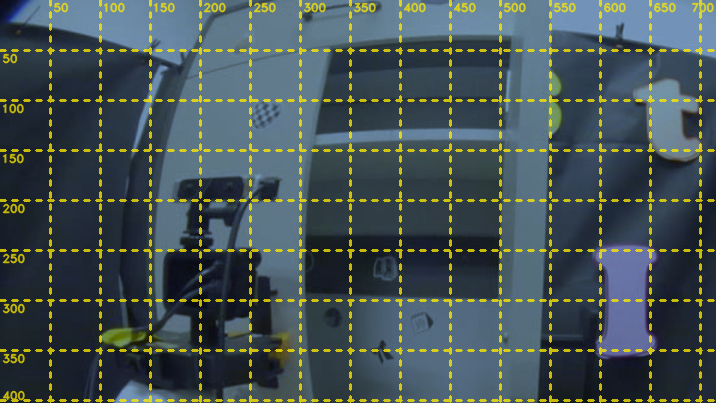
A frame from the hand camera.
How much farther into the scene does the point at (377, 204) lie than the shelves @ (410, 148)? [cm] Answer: 28.6
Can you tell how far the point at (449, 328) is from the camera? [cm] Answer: 77.8
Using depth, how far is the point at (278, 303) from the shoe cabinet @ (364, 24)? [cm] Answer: 43.6
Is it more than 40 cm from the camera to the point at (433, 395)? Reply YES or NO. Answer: YES
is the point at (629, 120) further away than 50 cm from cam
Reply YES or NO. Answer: YES
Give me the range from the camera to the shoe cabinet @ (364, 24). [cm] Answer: 56.4
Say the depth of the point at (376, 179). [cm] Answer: 82.8
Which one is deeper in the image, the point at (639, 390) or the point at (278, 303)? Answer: point at (639, 390)
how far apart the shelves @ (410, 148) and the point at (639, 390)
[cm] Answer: 89.4
